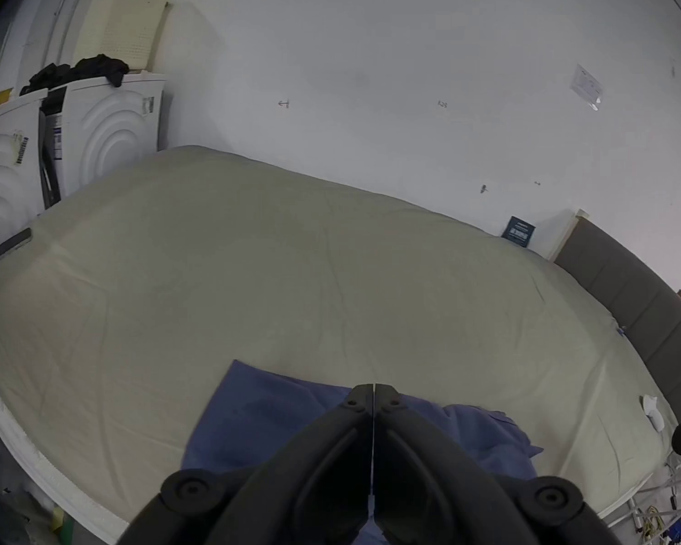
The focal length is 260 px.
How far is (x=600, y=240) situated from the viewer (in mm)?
791

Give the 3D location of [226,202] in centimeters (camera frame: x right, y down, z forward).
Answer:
(-30.3, -18.3, 63.1)

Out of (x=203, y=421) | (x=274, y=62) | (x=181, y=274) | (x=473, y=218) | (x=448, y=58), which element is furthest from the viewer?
(x=473, y=218)

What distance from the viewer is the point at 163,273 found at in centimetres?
37.7

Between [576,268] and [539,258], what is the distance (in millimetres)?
216

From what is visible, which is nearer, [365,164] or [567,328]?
[567,328]

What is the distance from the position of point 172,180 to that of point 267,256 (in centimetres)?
49.1

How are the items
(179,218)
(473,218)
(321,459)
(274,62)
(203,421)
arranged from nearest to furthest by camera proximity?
(321,459)
(203,421)
(179,218)
(274,62)
(473,218)

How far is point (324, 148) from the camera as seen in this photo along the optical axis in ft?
3.48

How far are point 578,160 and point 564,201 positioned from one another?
0.817 ft

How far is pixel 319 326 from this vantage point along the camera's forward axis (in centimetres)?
37.9

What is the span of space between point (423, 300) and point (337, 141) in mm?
850

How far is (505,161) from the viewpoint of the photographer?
3.195 ft

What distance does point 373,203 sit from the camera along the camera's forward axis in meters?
0.92

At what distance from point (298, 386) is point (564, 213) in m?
1.55

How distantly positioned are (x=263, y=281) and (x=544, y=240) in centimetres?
147.5

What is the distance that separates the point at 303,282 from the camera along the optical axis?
0.45m

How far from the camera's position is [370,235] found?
67.2 cm

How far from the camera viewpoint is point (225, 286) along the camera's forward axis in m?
0.39

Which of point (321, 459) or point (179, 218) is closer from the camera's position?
point (321, 459)

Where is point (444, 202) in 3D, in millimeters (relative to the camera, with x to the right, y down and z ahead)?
(483, -338, 1128)

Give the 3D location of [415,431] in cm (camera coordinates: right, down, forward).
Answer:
(2.1, 4.8, 6.6)
